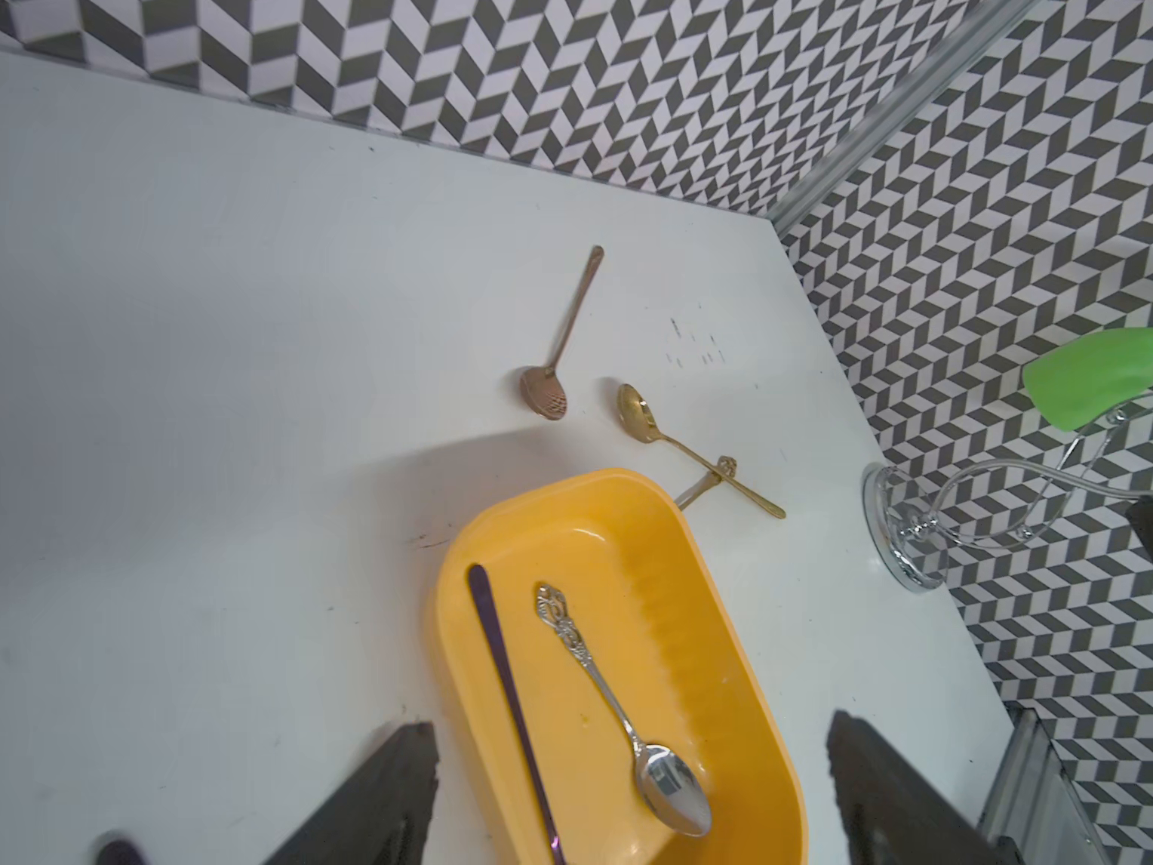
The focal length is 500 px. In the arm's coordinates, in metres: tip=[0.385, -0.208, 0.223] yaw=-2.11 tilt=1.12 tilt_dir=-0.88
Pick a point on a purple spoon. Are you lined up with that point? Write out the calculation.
Purple spoon: at (481, 589)
Going straight down, the gripper lands at: (361, 756)
Offset right in the image ≈ 0.048 m
Offset up in the image ≈ 0.080 m
Image right, in the arm's axes = (cos(yaw), sin(yaw)) = (cos(-2.11), sin(-2.11)) = (-0.513, -0.858)
Image up, in the arm's axes = (-sin(yaw), cos(yaw)) = (0.858, -0.513)
Move = offset right × image right + offset up × image up = 0.048 × (-0.513, -0.858) + 0.080 × (0.858, -0.513) = (0.044, -0.082) m
New position = tip + move = (0.385, -0.208) + (0.044, -0.082) = (0.429, -0.290) m
Length of the move = √(0.044² + (-0.082)²) = 0.093 m
Lined up (within 0.02 m)? 0.093 ≥ 0.02, so no
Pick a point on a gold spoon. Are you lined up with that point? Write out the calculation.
Gold spoon: at (637, 420)
Going straight down, the gripper lands at: (361, 756)
Offset right in the image ≈ 0.165 m
Offset up in the image ≈ 0.233 m
Image right, in the arm's axes = (cos(yaw), sin(yaw)) = (cos(-2.11), sin(-2.11)) = (-0.513, -0.858)
Image up, in the arm's axes = (-sin(yaw), cos(yaw)) = (0.858, -0.513)
Move = offset right × image right + offset up × image up = 0.165 × (-0.513, -0.858) + 0.233 × (0.858, -0.513) = (0.115, -0.261) m
New position = tip + move = (0.385, -0.208) + (0.115, -0.261) = (0.500, -0.469) m
Length of the move = √(0.115² + (-0.261)²) = 0.285 m
Lined up (within 0.02 m)? 0.285 ≥ 0.02, so no
